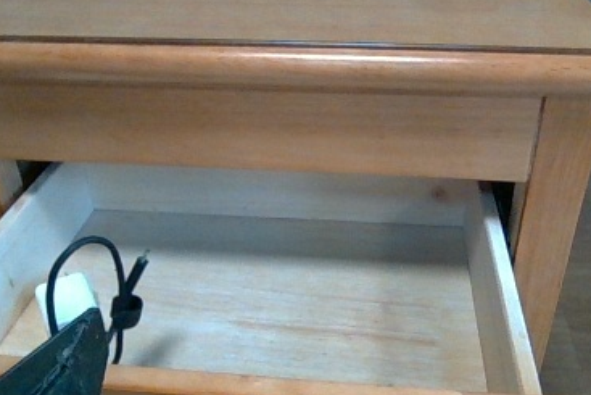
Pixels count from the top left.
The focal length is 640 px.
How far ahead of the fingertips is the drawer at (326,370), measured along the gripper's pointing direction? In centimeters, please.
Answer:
22.6 centimeters
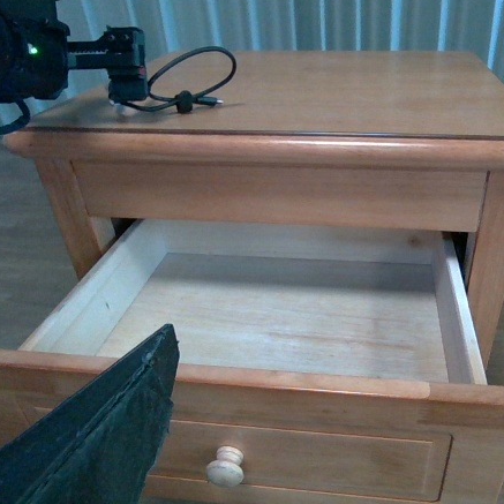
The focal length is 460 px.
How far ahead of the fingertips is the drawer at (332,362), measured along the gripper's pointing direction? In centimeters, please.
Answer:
23.2 centimeters
